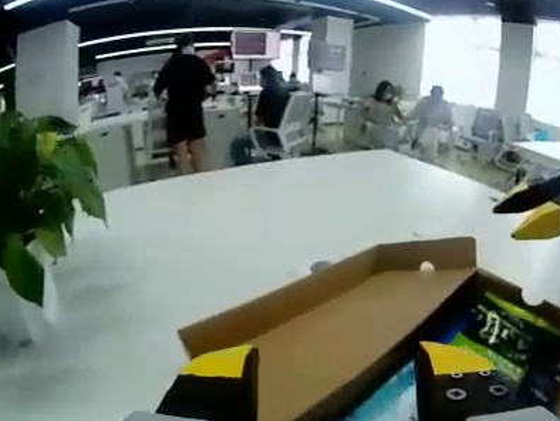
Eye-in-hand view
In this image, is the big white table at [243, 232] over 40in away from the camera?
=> no
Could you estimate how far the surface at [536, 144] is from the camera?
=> 185.6cm
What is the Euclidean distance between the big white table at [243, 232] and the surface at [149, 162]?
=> 283.1cm
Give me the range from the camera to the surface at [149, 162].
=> 299.7cm
